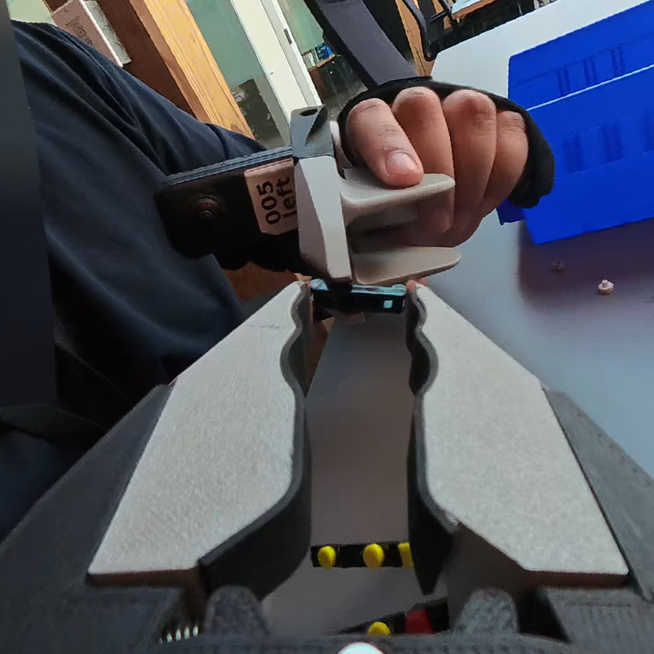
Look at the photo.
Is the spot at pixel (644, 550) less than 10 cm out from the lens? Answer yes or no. yes
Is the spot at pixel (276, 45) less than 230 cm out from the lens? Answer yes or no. no
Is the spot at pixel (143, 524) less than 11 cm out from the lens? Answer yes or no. yes
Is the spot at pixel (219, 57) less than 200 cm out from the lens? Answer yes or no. no
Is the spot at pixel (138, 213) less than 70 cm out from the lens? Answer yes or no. yes
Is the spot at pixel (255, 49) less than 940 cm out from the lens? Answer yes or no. yes
